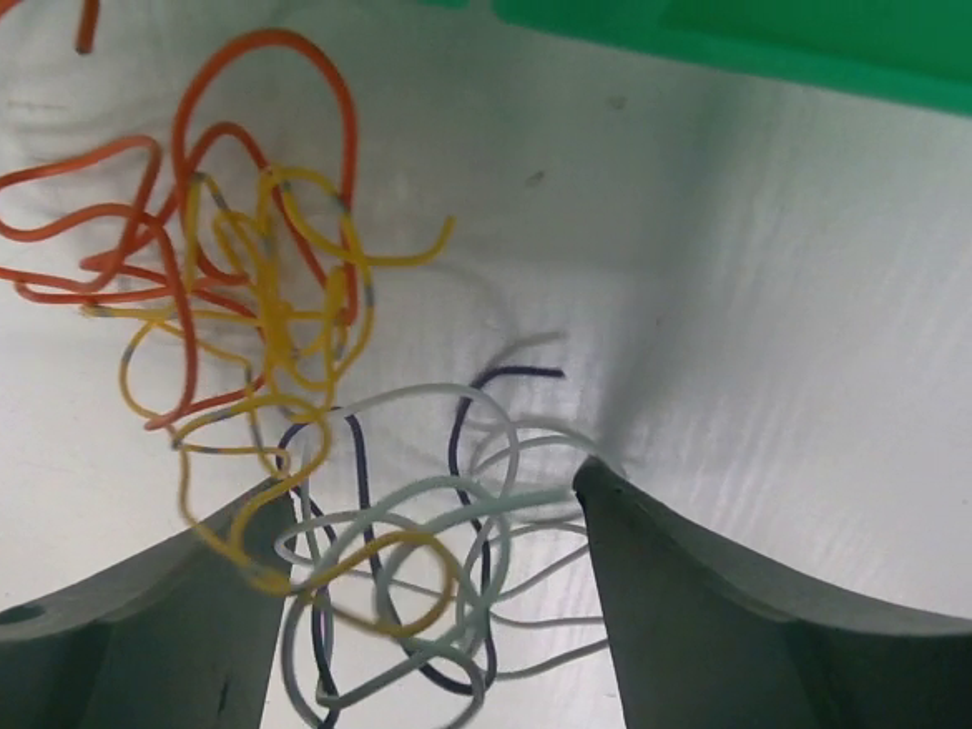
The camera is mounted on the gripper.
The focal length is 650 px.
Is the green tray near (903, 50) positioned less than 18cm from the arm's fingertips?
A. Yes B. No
A. Yes
